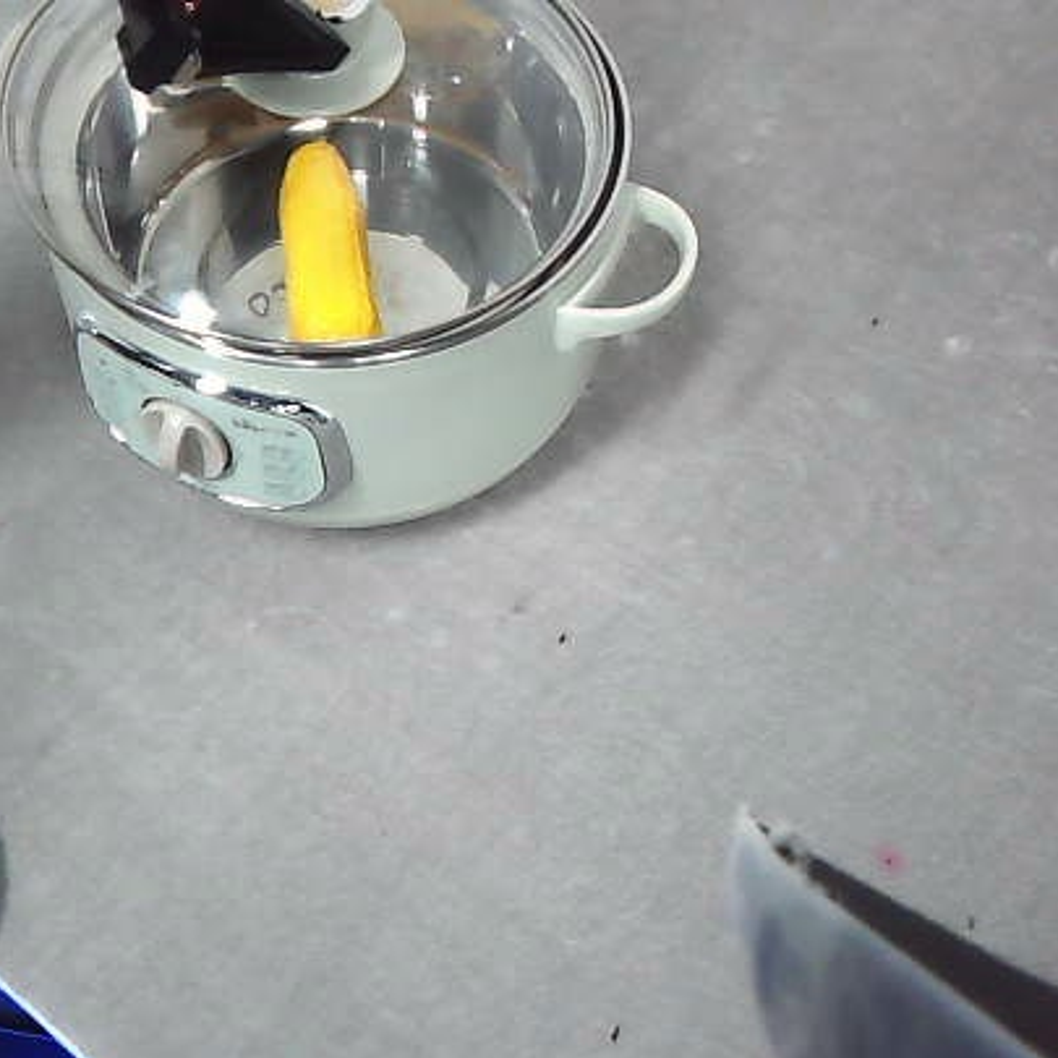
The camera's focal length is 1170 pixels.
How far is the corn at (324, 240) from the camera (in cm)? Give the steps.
Real size ≈ 3.7 cm
Endpoints: (284, 243), (367, 238)
Apparent size = sqrt((367 - 284)^2 + (243 - 238)^2) = 83 px
Depth = focal length * real size / apparent size = 1170 * 3.7 / 83 = 52.2 cm
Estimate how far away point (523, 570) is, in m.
0.54
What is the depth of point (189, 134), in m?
0.54
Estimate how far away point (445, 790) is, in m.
0.49
